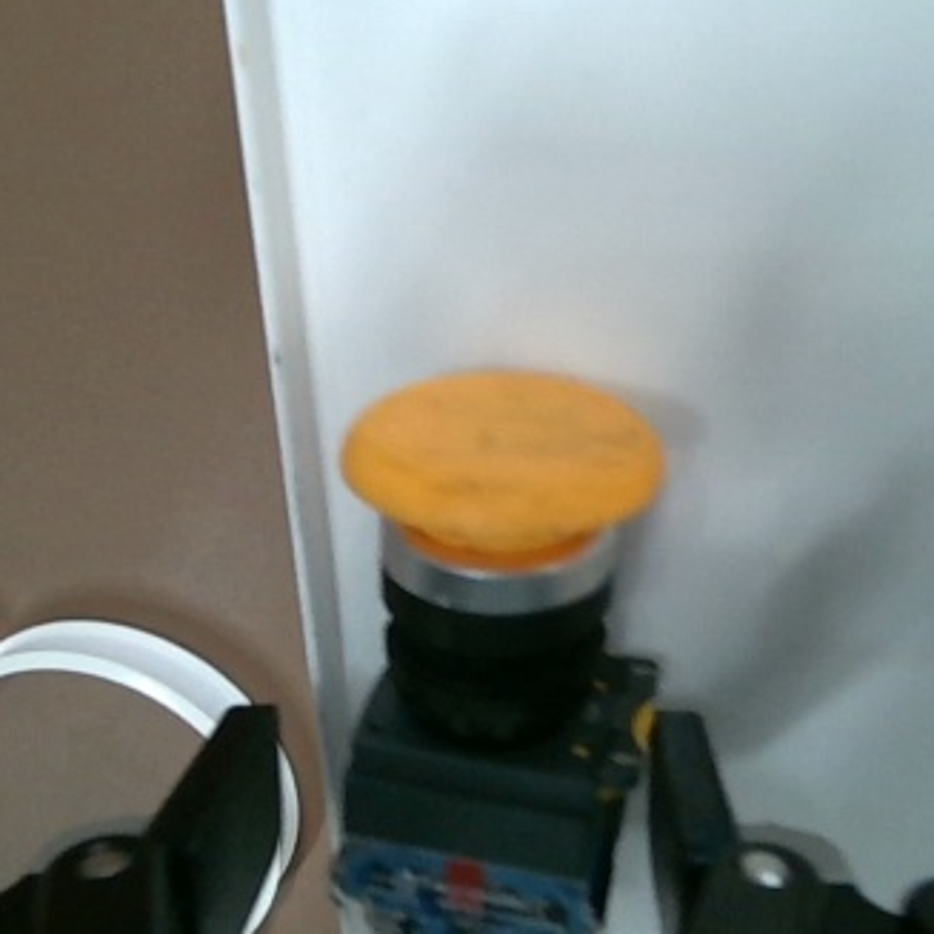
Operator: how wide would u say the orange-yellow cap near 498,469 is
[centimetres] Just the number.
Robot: 3.1
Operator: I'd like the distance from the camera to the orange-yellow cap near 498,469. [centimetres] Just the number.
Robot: 16.3
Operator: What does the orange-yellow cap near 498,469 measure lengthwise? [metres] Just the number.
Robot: 0.048
